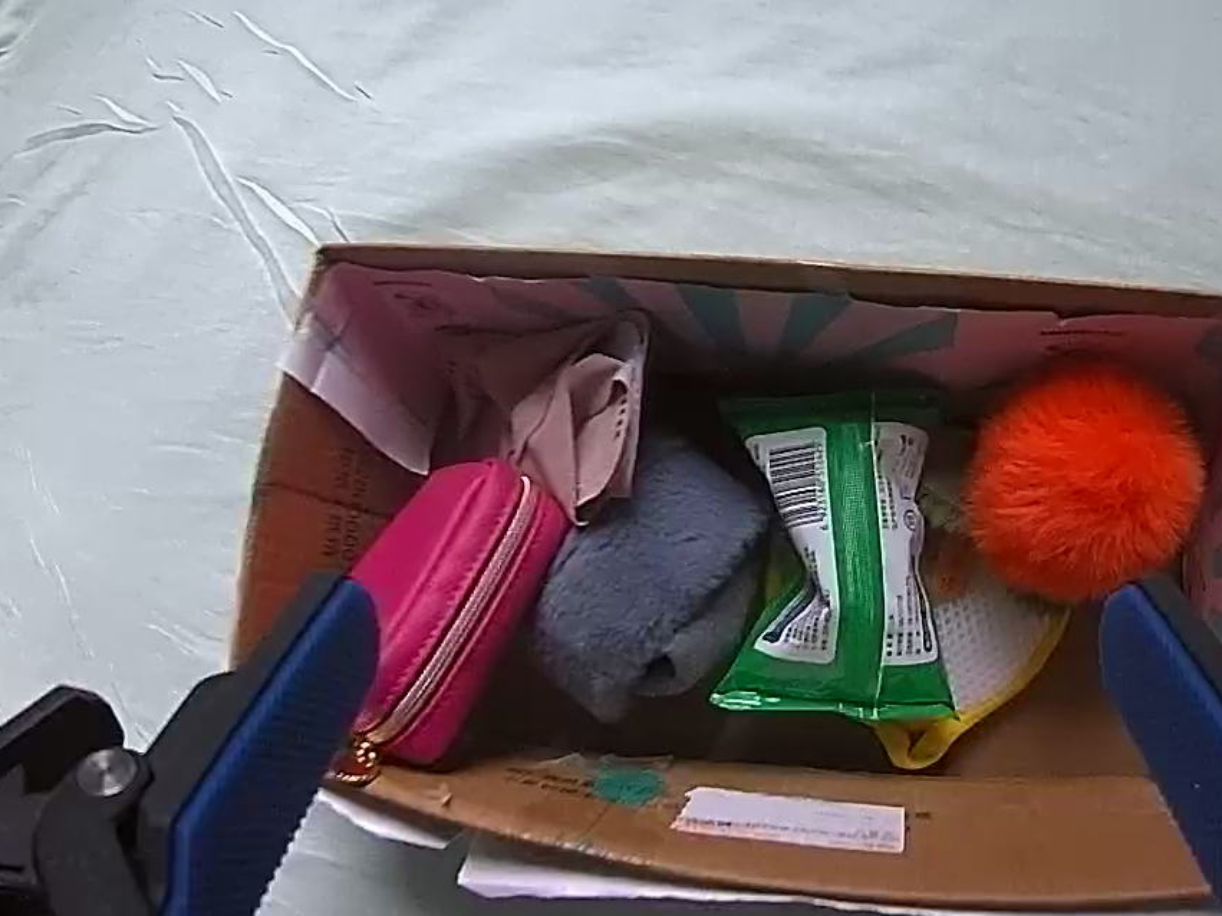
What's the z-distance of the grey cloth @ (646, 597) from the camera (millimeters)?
248
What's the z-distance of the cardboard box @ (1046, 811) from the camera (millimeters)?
225
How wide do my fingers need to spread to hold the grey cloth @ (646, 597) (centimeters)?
5.9
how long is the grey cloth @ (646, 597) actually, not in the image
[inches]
3.5
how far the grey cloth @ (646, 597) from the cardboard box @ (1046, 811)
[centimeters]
13.9
